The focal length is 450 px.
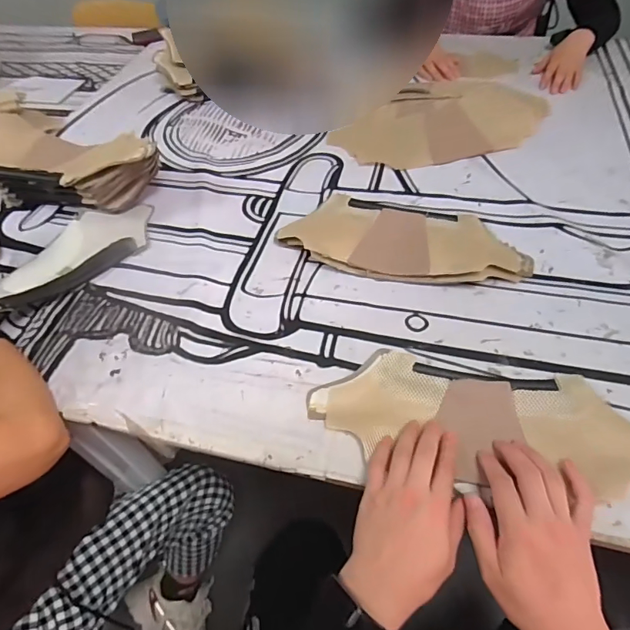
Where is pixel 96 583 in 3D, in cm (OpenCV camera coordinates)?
(-32.6, 40.1, 67.3)

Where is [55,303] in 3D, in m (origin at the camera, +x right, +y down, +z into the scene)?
(-0.377, -0.017, 0.653)

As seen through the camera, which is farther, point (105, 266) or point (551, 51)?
point (551, 51)

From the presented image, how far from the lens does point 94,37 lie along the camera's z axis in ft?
4.175

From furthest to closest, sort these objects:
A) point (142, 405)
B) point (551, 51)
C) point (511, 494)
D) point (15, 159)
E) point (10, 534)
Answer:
point (551, 51), point (15, 159), point (10, 534), point (142, 405), point (511, 494)

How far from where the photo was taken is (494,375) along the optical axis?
0.543 metres

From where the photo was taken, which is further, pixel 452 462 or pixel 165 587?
pixel 165 587

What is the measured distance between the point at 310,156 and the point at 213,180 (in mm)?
184

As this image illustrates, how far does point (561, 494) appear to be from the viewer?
41.1 cm

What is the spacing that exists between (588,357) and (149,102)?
3.221 ft

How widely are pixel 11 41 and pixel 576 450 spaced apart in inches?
67.21

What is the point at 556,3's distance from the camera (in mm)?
1218

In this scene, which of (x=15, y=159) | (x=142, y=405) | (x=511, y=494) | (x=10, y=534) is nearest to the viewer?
(x=511, y=494)

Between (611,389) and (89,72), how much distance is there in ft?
4.239

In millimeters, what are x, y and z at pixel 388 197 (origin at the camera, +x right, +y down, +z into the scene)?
(121, -193, 742)

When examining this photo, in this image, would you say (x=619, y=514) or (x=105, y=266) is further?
(x=105, y=266)

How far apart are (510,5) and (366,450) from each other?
1103 millimetres

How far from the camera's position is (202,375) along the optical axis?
563 millimetres

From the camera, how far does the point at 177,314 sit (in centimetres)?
62.3

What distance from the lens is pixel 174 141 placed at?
88.5 centimetres

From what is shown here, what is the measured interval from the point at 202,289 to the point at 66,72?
2.914 feet

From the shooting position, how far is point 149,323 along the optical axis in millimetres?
617

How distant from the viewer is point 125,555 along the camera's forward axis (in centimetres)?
70.8
